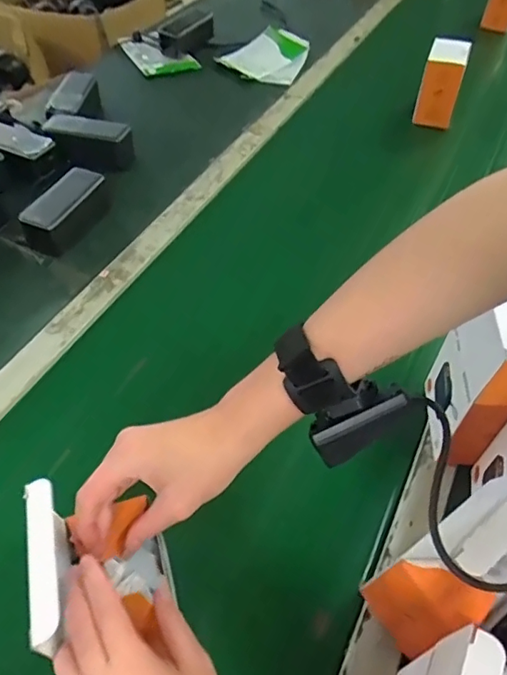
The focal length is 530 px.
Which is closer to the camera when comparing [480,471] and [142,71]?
[480,471]

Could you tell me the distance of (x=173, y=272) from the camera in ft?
3.73

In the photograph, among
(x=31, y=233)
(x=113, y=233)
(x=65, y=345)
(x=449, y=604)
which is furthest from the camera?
(x=113, y=233)

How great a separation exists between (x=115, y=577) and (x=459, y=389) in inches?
12.83

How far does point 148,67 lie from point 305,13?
0.53 m

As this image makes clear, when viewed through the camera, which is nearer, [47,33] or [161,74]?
[161,74]

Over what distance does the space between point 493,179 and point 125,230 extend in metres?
0.61

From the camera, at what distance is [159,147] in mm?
1145

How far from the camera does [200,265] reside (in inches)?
46.91

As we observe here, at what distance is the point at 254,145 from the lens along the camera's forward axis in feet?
2.94

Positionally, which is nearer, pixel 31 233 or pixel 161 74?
pixel 31 233

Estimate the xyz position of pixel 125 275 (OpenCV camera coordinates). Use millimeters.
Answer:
(-168, -81, 694)

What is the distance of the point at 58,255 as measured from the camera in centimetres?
70.9

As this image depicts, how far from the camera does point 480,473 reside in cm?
50.0

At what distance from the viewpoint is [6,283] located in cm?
69.2

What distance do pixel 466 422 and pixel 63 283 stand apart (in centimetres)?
52.7

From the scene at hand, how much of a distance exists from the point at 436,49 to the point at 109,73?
0.64 meters

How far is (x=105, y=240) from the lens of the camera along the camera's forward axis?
0.76 m

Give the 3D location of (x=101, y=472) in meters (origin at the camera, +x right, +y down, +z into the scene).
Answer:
(-0.099, 0.087, 0.343)

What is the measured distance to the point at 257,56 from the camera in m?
1.13

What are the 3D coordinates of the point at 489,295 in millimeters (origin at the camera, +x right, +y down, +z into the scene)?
(125, -22, 281)

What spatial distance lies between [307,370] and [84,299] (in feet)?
1.43

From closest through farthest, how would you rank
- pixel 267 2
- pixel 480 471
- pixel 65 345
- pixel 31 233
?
pixel 480 471, pixel 65 345, pixel 31 233, pixel 267 2
